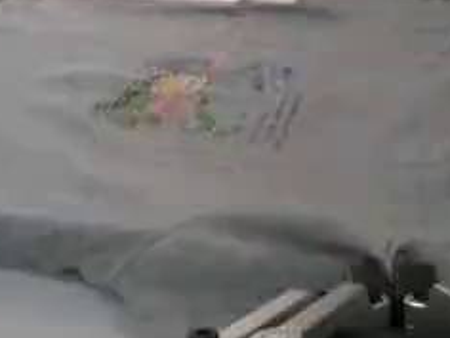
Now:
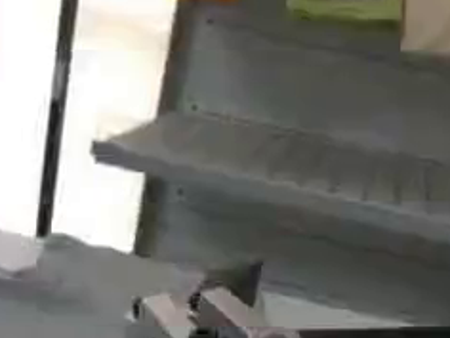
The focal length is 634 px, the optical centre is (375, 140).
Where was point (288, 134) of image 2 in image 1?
out of view
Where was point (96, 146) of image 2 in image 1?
out of view
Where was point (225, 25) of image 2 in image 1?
out of view
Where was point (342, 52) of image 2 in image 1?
out of view
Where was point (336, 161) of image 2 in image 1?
out of view
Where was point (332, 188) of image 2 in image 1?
out of view
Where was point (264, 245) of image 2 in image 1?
hidden
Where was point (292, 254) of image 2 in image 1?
hidden
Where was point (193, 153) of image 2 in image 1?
out of view
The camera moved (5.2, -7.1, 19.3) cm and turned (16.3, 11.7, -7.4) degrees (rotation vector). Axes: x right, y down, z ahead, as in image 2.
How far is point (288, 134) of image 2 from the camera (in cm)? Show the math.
Same point in image 1: out of view, so can't triangulate
Depth by eye ≈ 140.0 cm
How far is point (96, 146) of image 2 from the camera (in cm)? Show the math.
Same point in image 1: out of view, so can't triangulate
Depth by eye ≈ 110.3 cm
